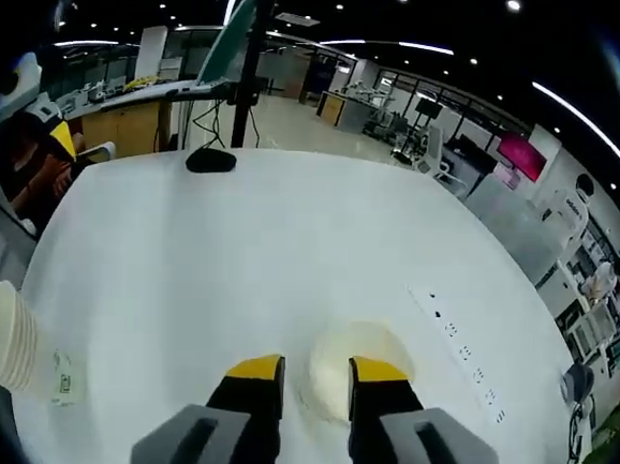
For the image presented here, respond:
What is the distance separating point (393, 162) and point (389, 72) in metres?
3.330

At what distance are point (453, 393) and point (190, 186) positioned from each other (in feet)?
1.650

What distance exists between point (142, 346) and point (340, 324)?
209mm

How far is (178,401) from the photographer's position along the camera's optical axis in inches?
4.82

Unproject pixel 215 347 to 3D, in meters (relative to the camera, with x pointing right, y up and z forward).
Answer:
(-0.088, -0.104, 0.173)

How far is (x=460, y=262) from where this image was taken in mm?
415

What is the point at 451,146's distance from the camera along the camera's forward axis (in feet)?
11.332

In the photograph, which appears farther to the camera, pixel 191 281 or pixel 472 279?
pixel 472 279

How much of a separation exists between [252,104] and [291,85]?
6.065 m

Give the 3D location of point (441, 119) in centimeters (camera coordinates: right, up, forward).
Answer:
(311.0, 277.4, 425.4)

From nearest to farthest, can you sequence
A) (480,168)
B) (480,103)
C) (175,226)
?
1. (175,226)
2. (480,168)
3. (480,103)

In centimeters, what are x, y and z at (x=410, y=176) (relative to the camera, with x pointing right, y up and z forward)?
(37.2, 21.3, 76.6)

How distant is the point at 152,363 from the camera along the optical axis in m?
0.138

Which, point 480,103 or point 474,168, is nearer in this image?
point 474,168

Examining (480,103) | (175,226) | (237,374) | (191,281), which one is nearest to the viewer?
(237,374)

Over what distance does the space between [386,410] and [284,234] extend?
0.278 m

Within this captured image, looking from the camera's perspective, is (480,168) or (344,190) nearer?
(344,190)

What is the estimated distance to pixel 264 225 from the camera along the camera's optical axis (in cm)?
32.2

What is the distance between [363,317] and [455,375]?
15.7 cm

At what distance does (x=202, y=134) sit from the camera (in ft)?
7.862

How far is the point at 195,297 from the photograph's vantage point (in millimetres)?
206

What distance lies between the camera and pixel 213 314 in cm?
19.8

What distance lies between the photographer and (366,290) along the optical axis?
27.9cm
